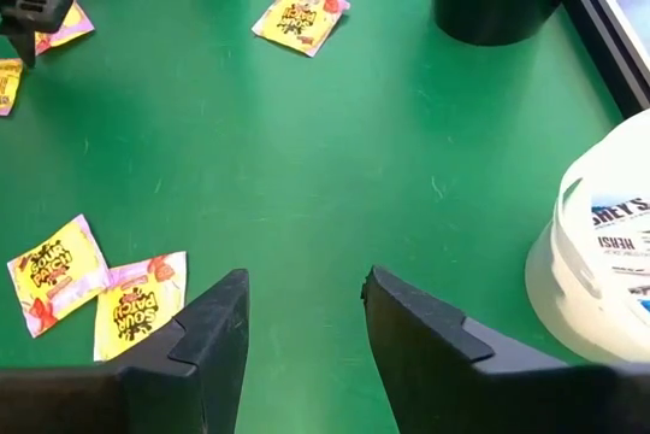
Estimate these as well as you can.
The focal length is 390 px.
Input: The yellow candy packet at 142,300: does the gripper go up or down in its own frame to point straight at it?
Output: down
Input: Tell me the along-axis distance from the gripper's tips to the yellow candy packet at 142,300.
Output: around 7.0 in
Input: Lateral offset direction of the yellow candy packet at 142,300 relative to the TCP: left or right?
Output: left
